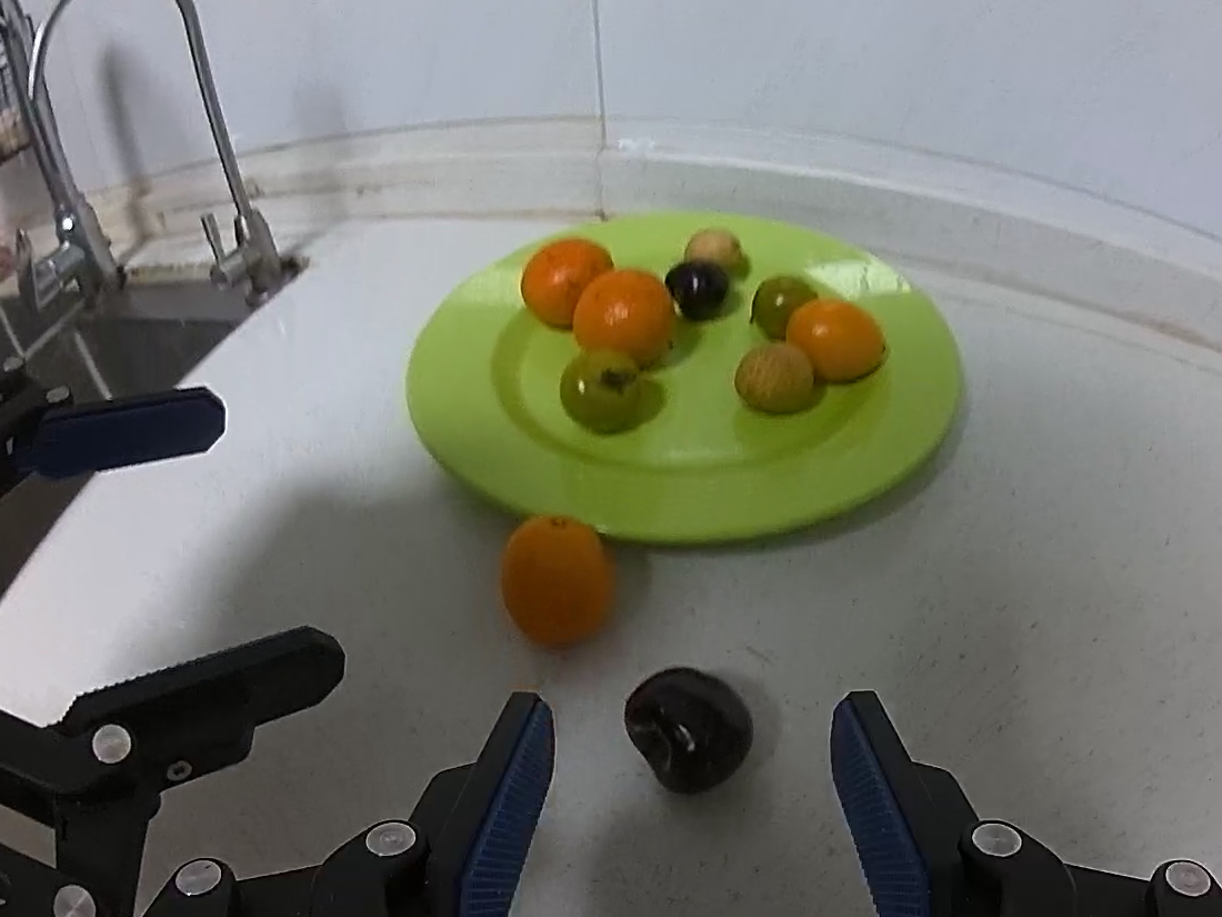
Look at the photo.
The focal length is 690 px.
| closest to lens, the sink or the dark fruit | the dark fruit |
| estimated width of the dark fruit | 1.0 in |
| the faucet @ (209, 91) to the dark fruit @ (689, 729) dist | 16.7 in |
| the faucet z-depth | 10.4 in |
